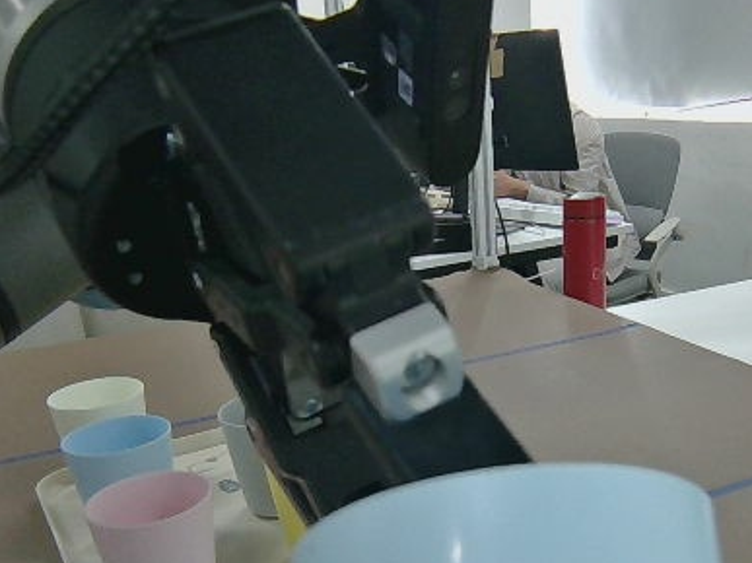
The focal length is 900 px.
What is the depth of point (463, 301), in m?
1.283
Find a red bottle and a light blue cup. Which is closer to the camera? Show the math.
Red bottle: at (581, 208), depth ≈ 131.7 cm
Light blue cup: at (109, 451), depth ≈ 68.6 cm
Comparison: 68.6 < 131.7
Answer: light blue cup
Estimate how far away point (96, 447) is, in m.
0.680
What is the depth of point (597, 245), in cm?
133.4
